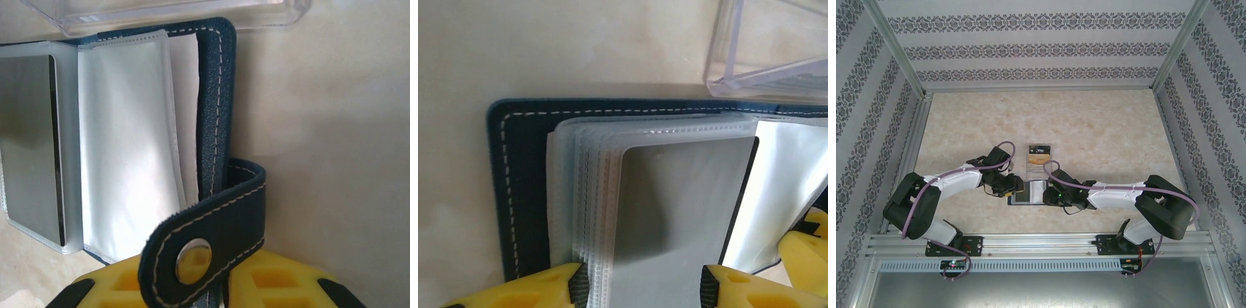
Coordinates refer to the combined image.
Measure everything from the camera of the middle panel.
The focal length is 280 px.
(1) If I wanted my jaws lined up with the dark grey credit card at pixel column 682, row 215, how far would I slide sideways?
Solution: 0.5 inches right.
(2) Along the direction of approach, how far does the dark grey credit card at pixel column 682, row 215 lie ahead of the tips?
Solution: 0.4 inches.
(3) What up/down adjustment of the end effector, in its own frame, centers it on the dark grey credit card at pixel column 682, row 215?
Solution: 0.7 inches up.
